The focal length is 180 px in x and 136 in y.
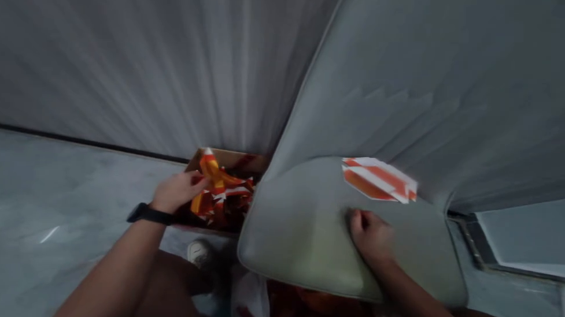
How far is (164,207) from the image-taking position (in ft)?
0.908

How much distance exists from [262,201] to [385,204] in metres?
0.306

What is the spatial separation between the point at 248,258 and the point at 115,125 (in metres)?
0.933

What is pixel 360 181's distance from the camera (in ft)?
1.640

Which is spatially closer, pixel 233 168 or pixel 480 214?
pixel 233 168

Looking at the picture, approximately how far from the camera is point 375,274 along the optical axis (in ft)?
1.110

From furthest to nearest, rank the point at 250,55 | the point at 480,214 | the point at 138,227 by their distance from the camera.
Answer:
the point at 480,214 > the point at 250,55 > the point at 138,227

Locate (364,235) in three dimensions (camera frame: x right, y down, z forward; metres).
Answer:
(0.162, 0.205, 0.372)

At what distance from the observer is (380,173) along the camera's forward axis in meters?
0.518

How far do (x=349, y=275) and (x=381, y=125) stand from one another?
16.52 inches

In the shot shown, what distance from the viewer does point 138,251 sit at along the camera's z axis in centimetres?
21.6

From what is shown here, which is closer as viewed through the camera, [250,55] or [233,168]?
[250,55]

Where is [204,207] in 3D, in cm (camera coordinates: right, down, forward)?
(-28.3, 23.4, 60.0)

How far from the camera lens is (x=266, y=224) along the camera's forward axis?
373mm

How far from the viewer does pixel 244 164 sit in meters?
0.778

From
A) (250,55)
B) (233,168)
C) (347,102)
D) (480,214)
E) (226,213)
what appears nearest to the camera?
(347,102)

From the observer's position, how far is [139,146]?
87.4cm

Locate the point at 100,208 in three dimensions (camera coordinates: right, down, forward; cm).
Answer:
(-84.2, 29.9, 68.2)

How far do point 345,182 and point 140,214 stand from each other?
1.531 feet

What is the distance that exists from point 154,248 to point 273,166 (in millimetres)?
323

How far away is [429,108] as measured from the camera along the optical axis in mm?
424

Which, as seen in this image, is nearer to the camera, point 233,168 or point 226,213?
point 226,213

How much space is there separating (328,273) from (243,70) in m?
0.619
